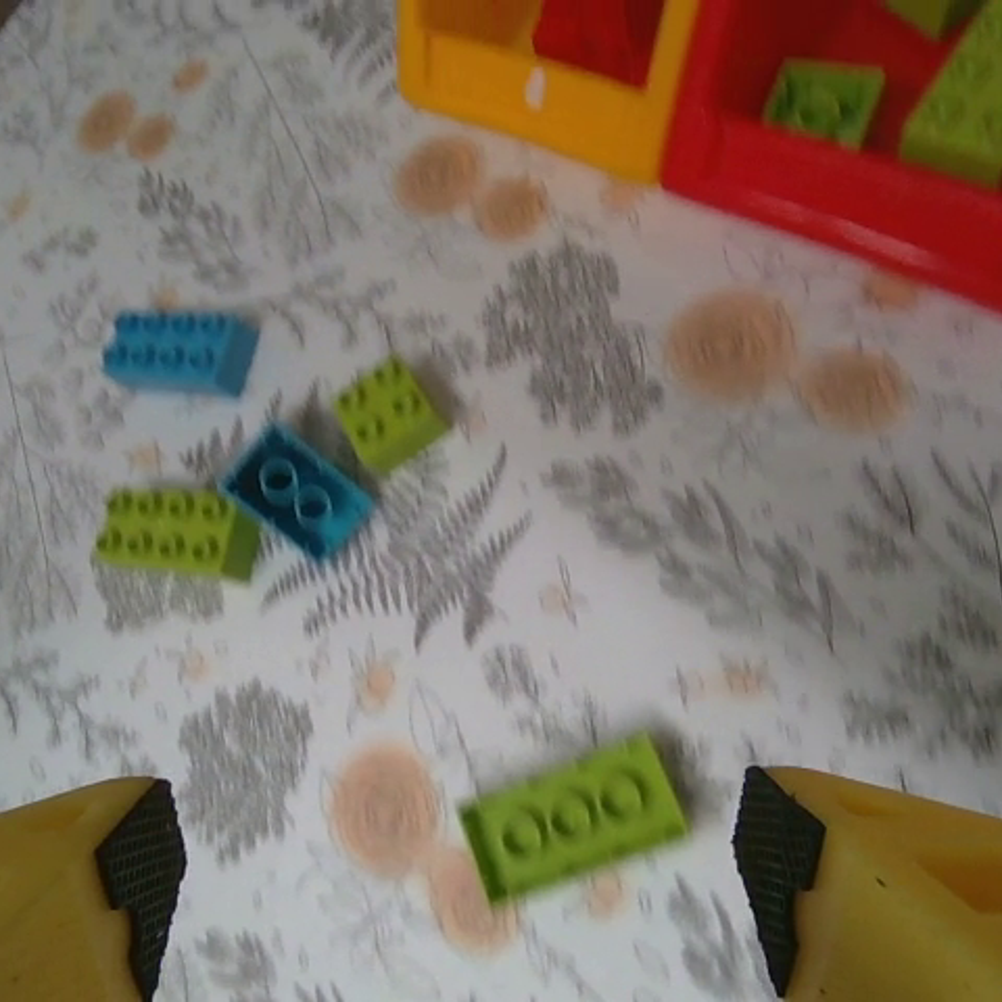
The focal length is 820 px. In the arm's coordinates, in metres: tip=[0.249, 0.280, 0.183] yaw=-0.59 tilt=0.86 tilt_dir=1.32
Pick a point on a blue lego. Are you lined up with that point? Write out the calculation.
Blue lego: at (278, 481)
Going straight down, the gripper lands at: (655, 803)
Gap right in the image ≈ -0.121 m
Gap up in the image ≈ 0.113 m
Image right, in the arm's axes = (cos(yaw), sin(yaw)) = (cos(-0.59), sin(-0.59)) = (0.831, -0.556)
Image up, in the arm's axes = (-sin(yaw), cos(yaw)) = (0.556, 0.831)
Move = gap right × image right + gap up × image up = -0.121 × (0.831, -0.556) + 0.113 × (0.556, 0.831) = (-0.038, 0.161) m
New position = tip + move = (0.249, 0.280) + (-0.038, 0.161) = (0.211, 0.441) m
Distance to move = √((-0.038)² + 0.161²) = 0.165 m
Lined up (within 0.02 m)? 0.165 ≥ 0.02, so no
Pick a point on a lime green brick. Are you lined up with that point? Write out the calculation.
Lime green brick: at (537, 833)
Going straight down, the gripper lands at: (655, 803)
Gap right in the image ≈ -0.035 m
Gap up in the image ≈ -0.008 m
Image right, in the arm's axes = (cos(yaw), sin(yaw)) = (cos(-0.59), sin(-0.59)) = (0.831, -0.556)
Image up, in the arm's axes = (-sin(yaw), cos(yaw)) = (0.556, 0.831)
Move = gap right × image right + gap up × image up = -0.035 × (0.831, -0.556) + (-0.008) × (0.556, 0.831) = (-0.034, 0.013) m
New position = tip + move = (0.249, 0.280) + (-0.034, 0.013) = (0.215, 0.293) m
Distance to move = √((-0.034)² + 0.013²) = 0.036 m
Lined up (within 0.02 m)? 0.036 ≥ 0.02, so no
